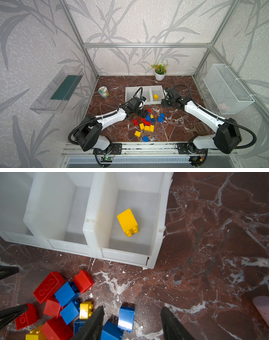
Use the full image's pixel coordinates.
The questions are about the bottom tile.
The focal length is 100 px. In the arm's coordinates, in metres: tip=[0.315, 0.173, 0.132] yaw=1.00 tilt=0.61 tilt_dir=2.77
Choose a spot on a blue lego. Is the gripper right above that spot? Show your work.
Blue lego: at (125, 317)
Where the gripper would land: (137, 287)
Error right in the image ≈ -0.024 m
Error up in the image ≈ -0.053 m
Image right, in the arm's axes = (cos(yaw), sin(yaw)) = (cos(1.00), sin(1.00)) = (0.540, 0.841)
Image up, in the arm's axes = (-sin(yaw), cos(yaw)) = (-0.841, 0.540)
Move = error right * image right + error up * image up = -0.024 * (0.540, 0.841) + (-0.053) * (-0.841, 0.540) = (0.032, -0.049) m
Goal = tip + move = (0.315, 0.173) + (0.032, -0.049) = (0.347, 0.124) m
Length of the move = sqrt(0.032^2 + (-0.049)^2) = 0.059 m
Lined up (within 0.02 m)? 0.059 >= 0.02, so no
